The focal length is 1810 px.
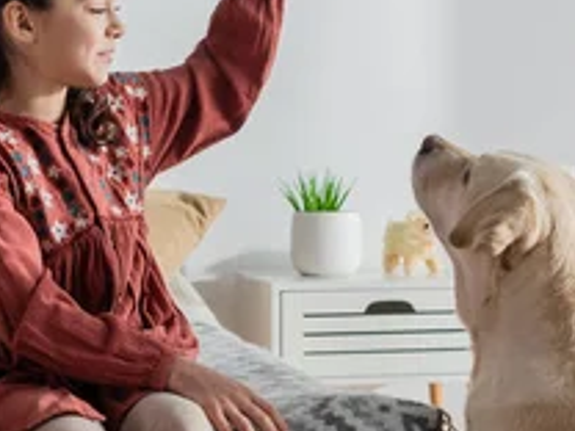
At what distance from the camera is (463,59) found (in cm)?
390

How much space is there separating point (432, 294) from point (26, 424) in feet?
6.45

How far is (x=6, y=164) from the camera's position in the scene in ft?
5.92

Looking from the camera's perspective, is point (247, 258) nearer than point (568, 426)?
No

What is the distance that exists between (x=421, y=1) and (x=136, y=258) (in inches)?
82.8

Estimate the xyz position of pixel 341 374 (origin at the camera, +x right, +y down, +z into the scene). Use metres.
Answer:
(0.10, 0.31, 3.51)

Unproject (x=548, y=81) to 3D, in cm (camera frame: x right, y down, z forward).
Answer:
(57, -29, 393)

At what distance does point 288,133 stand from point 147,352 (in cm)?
211

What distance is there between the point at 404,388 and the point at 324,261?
1.35ft

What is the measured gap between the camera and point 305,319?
138 inches

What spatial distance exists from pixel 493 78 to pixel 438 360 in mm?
698

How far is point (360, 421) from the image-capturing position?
1770mm

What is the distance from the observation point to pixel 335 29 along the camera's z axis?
3821mm

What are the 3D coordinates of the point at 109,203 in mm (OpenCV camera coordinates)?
(-184, -13, 1876)

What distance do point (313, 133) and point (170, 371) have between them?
2.14 meters

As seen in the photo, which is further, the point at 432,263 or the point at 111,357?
the point at 432,263

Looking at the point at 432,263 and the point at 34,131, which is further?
the point at 432,263

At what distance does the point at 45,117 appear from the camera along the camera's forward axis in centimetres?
190

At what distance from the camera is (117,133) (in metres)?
1.94

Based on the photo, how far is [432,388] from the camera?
11.9ft

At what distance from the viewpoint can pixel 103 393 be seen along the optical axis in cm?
175
